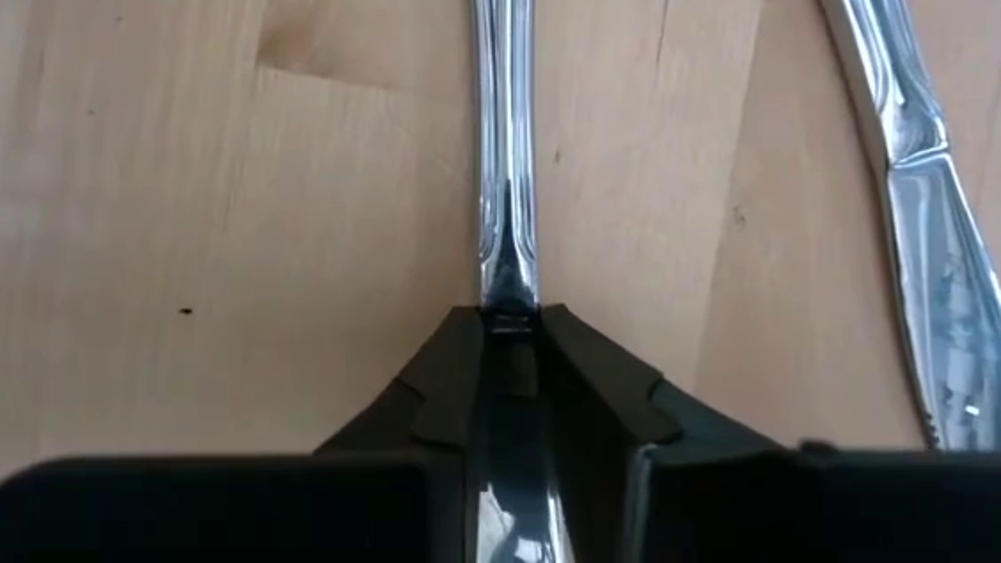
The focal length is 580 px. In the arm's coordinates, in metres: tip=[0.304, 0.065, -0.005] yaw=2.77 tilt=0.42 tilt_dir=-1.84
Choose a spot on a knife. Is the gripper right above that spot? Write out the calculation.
Knife: pixel (961, 347)
Spot straight below the gripper: (508, 336)
Offset right in the picture ≈ 0.082 m
Offset up in the picture ≈ -0.001 m
Picture right, in the arm's axes = (cos(yaw), sin(yaw)) = (cos(2.77), sin(2.77)) = (-0.932, 0.363)
Picture up, in the arm's axes = (-sin(yaw), cos(yaw)) = (-0.363, -0.932)
Move = offset right × picture right + offset up × picture up = 0.082 × (-0.932, 0.363) + (-0.001) × (-0.363, -0.932) = (-0.076, 0.031) m
Target = tip + move = (0.304, 0.065) + (-0.076, 0.031) = (0.228, 0.096) m
Distance to move = √((-0.076)² + 0.031²) = 0.082 m
Lined up (within 0.02 m)? 0.082 ≥ 0.02, so no
